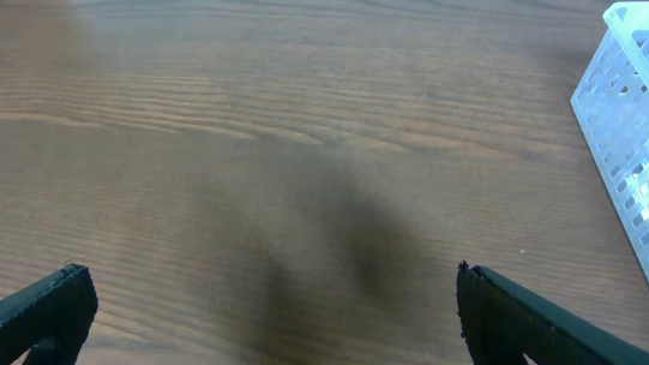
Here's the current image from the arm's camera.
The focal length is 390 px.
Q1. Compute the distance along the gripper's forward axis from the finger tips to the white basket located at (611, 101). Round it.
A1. To be level with the white basket located at (611, 101), the gripper must still advance 0.20 metres.

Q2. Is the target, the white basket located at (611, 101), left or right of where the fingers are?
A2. The side of the gripper that the white basket located at (611, 101) is on is the right.

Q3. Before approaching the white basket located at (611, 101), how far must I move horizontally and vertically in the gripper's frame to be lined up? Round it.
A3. To center the white basket located at (611, 101) on the tool axis, the gripper moves 0.25 metres to the right and 0.02 metres down.

